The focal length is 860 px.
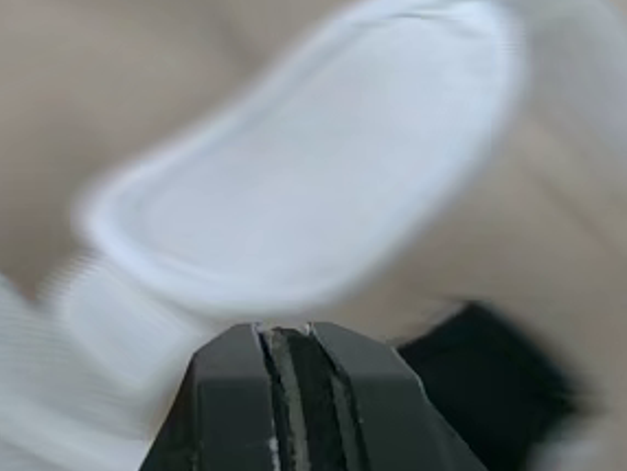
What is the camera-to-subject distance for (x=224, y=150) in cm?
14.5

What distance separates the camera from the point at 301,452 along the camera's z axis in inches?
2.65

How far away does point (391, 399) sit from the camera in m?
0.073

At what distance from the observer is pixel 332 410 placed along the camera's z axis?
0.236 feet

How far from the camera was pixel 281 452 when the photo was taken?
6.7cm

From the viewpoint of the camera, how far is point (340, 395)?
7.4 centimetres

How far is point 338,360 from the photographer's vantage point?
7.8 cm

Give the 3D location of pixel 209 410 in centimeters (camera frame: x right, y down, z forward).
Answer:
(-0.9, 1.5, 7.0)

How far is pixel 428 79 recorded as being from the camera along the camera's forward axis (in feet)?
0.459

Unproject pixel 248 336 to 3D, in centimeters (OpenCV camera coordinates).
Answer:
(-0.7, 1.0, 8.4)

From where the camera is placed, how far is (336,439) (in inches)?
2.71
